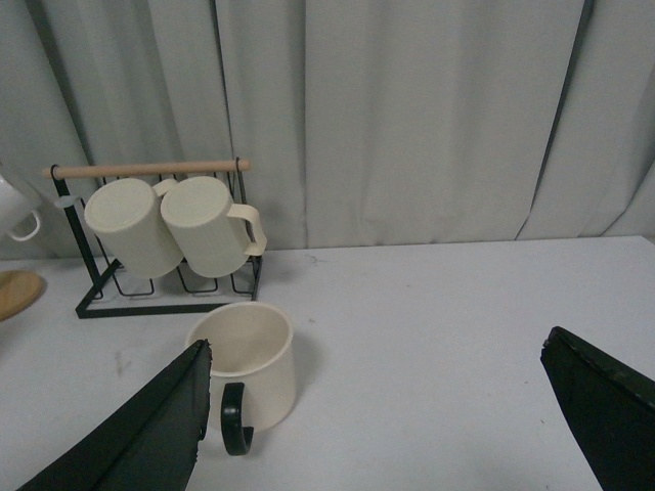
forward gap from the jaw tips along the approach axis to the cup located at (249,335) = 23.8 cm
the cup located at (249,335) left/right of gripper = left
